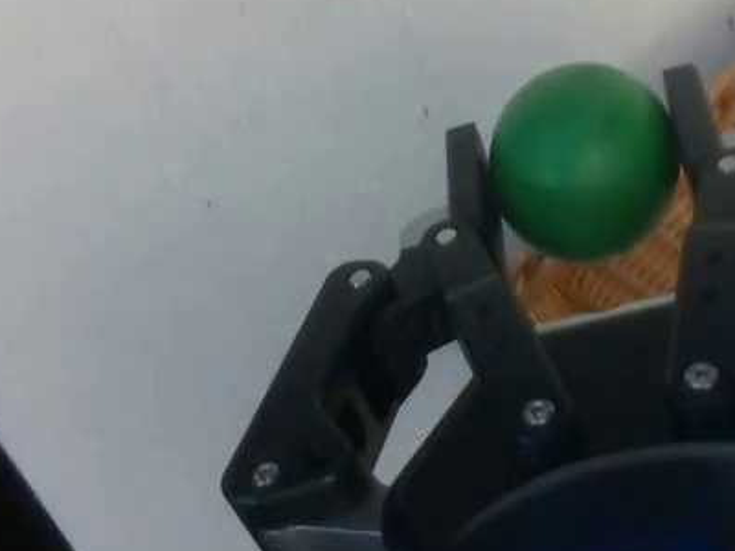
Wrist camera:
- Please report the distance between the lens and point (129, 425). Give it in cm. A rough figure will do. Say it as you would aloud.
- Sixty-two centimetres.
- Depth of point (109, 368) from the viewer, in cm? A rough figure will do. Say it as you would aloud.
- Fifty-nine centimetres.
- Range to point (184, 248), in cm? A rough figure will do. Say it as you would aloud.
- Fifty-four centimetres.
- depth from camera for point (300, 32)
Give it in cm. A rough figure will do. Say it as you would aloud.
- Forty-six centimetres.
- hey which is further back, point (339, 54) or point (2, 177)
- Point (2, 177).
